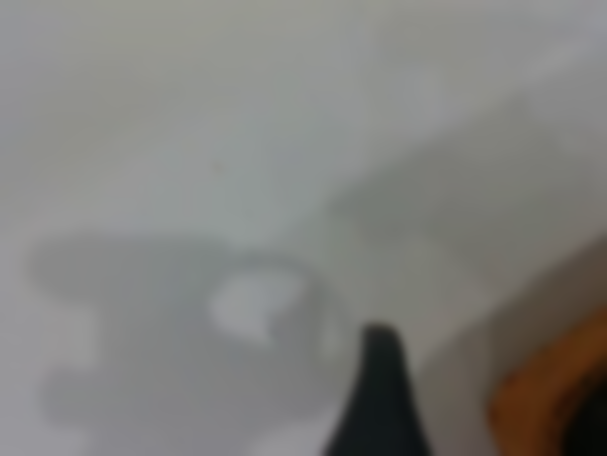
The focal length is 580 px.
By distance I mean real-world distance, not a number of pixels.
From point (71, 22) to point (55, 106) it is 48 mm.
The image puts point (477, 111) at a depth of 361 mm.
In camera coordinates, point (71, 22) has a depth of 312 mm.
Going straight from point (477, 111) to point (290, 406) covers 209 mm.
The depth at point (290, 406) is 311 mm.
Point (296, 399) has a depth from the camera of 312 mm.
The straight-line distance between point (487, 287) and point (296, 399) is 130 mm.
